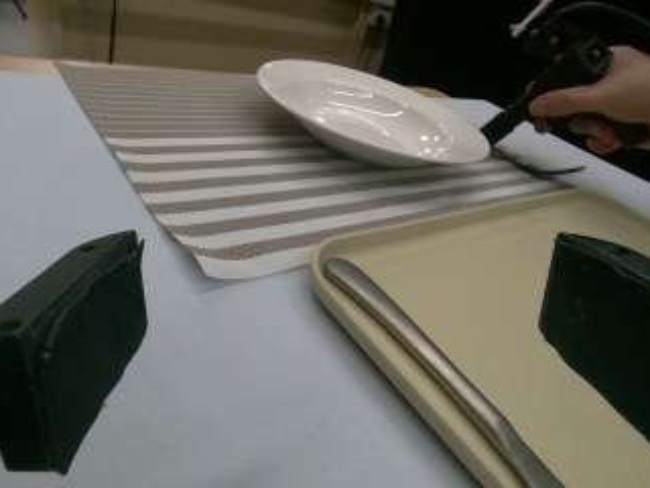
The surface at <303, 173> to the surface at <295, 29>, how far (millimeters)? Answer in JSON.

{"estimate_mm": 1600}

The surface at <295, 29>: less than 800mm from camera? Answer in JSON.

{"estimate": false}

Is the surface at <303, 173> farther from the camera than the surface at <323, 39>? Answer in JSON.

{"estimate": false}

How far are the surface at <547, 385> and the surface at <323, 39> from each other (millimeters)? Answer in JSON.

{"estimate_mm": 1864}

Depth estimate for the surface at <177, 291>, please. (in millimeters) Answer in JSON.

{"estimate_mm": 192}

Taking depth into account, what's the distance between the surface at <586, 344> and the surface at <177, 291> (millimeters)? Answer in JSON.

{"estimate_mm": 155}

